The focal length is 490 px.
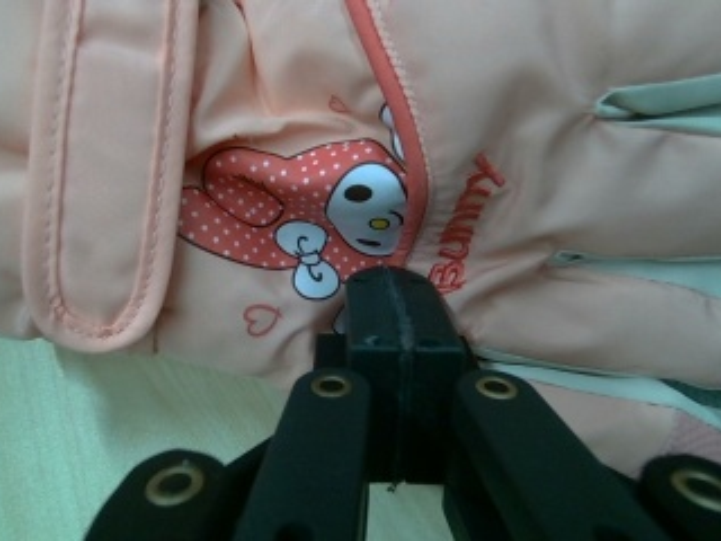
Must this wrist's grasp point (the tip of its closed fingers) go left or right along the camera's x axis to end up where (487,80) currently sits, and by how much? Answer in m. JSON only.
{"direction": "right", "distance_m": 0.018}

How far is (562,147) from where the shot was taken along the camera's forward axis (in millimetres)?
91

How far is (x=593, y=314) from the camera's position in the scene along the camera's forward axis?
0.327 ft

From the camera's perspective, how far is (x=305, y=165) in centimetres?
8.6

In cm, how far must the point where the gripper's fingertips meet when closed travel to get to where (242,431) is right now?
5.4

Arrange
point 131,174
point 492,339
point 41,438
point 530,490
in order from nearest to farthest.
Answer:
point 530,490 < point 131,174 < point 492,339 < point 41,438

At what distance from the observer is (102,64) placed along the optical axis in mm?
77

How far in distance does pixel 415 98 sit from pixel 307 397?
5.2 cm

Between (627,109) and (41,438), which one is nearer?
(627,109)

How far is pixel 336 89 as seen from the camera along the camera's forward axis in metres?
0.084

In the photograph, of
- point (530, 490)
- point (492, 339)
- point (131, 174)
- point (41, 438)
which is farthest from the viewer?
point (41, 438)

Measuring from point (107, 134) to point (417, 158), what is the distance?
0.173 feet

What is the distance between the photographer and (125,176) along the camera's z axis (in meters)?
0.081

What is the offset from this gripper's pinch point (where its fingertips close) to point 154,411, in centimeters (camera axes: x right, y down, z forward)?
(-6.2, 3.4, 2.4)

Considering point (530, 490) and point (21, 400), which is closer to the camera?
point (530, 490)

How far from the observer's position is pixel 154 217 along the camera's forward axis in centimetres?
8.2

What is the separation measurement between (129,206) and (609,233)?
88mm

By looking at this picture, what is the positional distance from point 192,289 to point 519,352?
68 mm

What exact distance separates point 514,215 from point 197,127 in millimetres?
60

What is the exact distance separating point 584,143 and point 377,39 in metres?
0.042

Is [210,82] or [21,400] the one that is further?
[21,400]

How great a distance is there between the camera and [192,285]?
0.091 meters

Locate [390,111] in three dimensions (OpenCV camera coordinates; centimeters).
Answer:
(0.5, -2.7, 8.4)

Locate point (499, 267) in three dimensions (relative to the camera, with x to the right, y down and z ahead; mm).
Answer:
(28, -1, 100)

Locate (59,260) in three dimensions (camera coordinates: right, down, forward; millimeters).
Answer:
(-52, -2, 82)

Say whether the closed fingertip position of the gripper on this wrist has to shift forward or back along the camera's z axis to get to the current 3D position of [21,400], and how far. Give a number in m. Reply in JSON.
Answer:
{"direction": "forward", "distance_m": 0.027}

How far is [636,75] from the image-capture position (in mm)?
88
